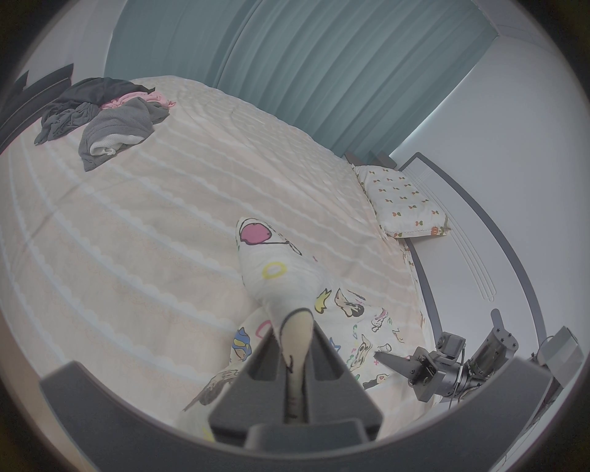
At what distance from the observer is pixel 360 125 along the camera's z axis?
120.9cm

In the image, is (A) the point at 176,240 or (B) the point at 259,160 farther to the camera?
(B) the point at 259,160

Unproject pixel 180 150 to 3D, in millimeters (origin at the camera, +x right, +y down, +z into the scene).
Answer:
(-294, -223, 328)

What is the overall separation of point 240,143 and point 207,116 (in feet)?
0.844

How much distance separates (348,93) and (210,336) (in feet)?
5.364

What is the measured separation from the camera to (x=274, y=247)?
3.57 inches

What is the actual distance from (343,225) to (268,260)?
0.462m

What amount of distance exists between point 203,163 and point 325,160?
0.720 metres

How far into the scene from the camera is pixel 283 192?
0.439 m

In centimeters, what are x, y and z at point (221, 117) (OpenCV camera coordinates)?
(-31.2, -50.8, 54.7)

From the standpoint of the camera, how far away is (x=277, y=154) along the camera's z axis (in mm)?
582

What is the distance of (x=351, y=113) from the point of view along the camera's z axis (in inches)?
43.73

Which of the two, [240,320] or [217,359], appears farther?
[240,320]

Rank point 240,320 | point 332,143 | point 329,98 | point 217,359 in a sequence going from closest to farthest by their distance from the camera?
point 217,359 < point 240,320 < point 329,98 < point 332,143

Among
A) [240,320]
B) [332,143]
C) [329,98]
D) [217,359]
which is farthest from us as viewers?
[332,143]

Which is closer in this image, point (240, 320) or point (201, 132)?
point (240, 320)

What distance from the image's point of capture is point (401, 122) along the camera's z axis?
109.4cm

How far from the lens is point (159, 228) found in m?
0.210

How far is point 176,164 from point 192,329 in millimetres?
343

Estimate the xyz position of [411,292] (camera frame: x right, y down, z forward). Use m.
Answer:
(0.459, 0.221, 0.512)

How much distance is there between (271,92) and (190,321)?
5.098ft

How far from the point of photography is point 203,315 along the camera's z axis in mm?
185

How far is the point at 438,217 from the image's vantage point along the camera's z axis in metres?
0.632
